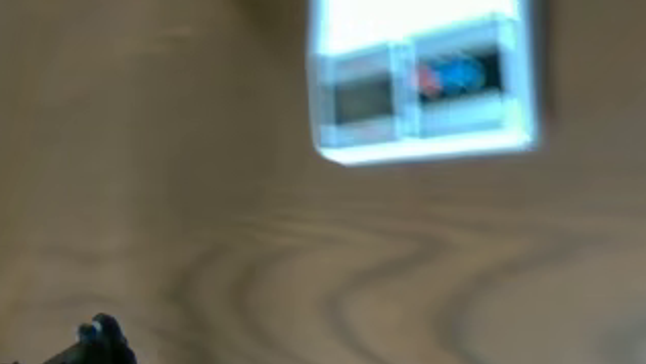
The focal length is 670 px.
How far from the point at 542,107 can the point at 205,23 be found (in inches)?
14.56

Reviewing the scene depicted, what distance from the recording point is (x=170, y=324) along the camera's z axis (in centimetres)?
59.3

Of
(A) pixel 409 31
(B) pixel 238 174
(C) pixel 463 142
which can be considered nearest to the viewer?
(C) pixel 463 142

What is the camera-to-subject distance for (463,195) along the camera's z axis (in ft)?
1.11

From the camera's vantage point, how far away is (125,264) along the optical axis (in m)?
0.68

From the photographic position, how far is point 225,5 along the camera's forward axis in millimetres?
563

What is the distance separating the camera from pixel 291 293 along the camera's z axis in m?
0.45

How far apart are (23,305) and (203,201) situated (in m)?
0.47

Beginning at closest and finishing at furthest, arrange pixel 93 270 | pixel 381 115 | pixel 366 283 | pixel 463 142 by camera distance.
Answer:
1. pixel 463 142
2. pixel 381 115
3. pixel 366 283
4. pixel 93 270

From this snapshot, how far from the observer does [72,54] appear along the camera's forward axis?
0.87 meters

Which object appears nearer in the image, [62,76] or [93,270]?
[93,270]

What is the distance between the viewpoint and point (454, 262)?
0.34 meters

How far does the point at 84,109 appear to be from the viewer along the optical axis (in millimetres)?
812

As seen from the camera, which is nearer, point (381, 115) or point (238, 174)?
point (381, 115)

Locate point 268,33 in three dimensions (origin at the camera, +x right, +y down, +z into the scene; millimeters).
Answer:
(-39, -111, 505)

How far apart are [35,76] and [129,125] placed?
357 mm

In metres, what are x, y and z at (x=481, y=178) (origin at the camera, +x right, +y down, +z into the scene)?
(0.080, -0.001, 0.328)

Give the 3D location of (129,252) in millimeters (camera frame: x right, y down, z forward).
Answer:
(-176, 64, 672)

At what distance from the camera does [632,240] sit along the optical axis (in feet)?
0.85

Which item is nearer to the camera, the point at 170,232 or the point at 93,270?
the point at 170,232

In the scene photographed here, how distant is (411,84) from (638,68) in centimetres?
12.2

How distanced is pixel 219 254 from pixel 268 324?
0.09 m

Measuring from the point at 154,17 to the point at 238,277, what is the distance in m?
0.31
